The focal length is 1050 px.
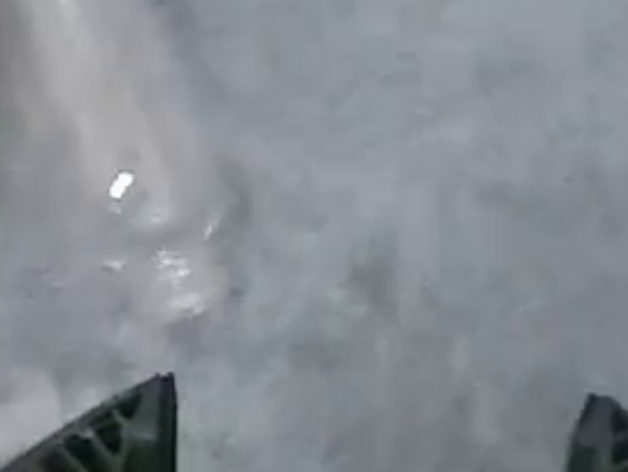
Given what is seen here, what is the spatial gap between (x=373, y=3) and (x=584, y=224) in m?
0.089

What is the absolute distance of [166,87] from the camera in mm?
282

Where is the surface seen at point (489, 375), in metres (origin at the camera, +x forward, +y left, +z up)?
(0.279, -0.046, -0.037)

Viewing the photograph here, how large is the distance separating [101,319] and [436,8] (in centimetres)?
13.8

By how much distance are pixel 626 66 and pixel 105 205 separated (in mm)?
166

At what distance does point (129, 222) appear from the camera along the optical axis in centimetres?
26.7

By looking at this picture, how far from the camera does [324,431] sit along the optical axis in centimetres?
26.4

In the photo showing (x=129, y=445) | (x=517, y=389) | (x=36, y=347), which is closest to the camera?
(x=129, y=445)

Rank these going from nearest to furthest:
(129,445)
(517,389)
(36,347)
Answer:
(129,445) → (36,347) → (517,389)

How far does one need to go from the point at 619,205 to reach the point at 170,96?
0.436 feet

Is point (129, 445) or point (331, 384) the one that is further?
point (331, 384)

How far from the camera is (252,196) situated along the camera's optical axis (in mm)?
279

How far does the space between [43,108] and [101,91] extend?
0.053 ft

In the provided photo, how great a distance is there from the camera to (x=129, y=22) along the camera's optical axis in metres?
0.285

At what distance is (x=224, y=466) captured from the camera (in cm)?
25.5

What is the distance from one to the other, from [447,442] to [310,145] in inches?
3.44

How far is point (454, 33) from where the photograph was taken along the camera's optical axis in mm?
313

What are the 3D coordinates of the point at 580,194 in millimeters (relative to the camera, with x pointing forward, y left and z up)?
(306, -77, 12)

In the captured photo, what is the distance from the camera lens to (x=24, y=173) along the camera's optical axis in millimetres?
264

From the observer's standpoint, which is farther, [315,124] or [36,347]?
[315,124]

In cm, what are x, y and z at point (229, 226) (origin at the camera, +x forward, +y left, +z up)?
(27.4, 2.2, 0.2)

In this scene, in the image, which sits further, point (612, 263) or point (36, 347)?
point (612, 263)

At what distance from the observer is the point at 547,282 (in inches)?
11.55
